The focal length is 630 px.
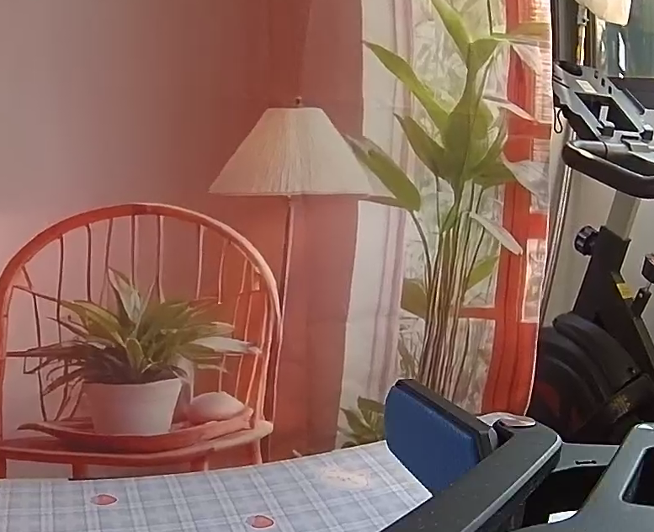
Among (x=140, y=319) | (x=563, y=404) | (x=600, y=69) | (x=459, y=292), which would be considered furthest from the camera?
(x=600, y=69)

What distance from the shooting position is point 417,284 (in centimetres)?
99.5

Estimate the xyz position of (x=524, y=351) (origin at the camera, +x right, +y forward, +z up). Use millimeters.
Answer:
(364, 1100, -154)

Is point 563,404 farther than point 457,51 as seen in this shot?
Yes

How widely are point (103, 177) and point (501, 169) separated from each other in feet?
2.058

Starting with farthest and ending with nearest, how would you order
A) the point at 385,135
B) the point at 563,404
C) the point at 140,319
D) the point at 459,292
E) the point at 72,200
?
the point at 563,404
the point at 459,292
the point at 385,135
the point at 140,319
the point at 72,200

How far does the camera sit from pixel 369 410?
102.4cm

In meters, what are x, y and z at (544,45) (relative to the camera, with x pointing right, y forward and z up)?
(0.391, 0.998, 0.366)

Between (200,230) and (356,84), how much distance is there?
0.300 m

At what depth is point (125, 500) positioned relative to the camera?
2.180 ft

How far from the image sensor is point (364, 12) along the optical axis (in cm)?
84.5

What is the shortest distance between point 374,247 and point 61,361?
478mm

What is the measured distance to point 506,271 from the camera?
3.471ft

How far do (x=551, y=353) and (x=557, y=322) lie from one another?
63 mm

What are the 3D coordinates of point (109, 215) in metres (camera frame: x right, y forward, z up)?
(-0.275, 0.767, 0.064)

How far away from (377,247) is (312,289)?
0.389 feet

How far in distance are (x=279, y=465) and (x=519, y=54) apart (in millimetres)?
738

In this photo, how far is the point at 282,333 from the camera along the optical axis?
91.9 cm

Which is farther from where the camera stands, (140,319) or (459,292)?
(459,292)

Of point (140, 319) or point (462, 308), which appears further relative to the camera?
point (462, 308)

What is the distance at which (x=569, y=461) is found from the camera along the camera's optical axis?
10.1 centimetres

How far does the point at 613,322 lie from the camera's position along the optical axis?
1.078 meters

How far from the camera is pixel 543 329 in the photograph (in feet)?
4.093
